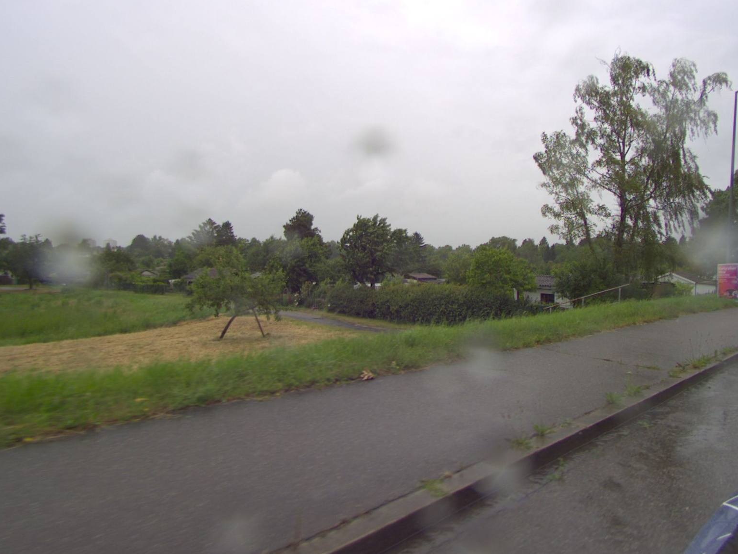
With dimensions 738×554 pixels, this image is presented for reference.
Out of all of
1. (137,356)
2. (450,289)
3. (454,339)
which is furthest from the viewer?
(450,289)

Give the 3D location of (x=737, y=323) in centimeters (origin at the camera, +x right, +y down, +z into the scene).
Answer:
(916, 111, 1221)

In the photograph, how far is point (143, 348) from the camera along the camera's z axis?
18104mm

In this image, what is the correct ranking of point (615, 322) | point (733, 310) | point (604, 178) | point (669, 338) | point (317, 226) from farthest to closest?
point (317, 226), point (604, 178), point (733, 310), point (615, 322), point (669, 338)

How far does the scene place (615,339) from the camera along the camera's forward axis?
30.0 feet

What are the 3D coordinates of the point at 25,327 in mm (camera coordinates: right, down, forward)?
(-19982, 2810, 27253)

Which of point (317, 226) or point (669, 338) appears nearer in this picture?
point (669, 338)

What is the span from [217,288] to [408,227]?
19.6m

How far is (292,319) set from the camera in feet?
90.2

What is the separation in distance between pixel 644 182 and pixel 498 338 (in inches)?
899

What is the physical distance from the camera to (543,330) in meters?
9.00

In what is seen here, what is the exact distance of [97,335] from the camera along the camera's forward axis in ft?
85.2

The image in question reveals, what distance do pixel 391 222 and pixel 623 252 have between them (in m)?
14.4

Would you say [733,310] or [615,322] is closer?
[615,322]

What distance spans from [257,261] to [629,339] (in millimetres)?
69361

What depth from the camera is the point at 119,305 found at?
38.9 m

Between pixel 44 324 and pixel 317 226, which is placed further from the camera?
pixel 317 226

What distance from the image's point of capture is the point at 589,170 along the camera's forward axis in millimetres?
31542

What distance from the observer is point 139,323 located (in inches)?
1110

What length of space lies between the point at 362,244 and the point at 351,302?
16.3 ft

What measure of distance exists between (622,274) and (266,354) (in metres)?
21.1

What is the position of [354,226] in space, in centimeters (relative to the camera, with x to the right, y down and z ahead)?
(-105, -340, 3347)

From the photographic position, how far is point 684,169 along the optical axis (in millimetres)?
27112
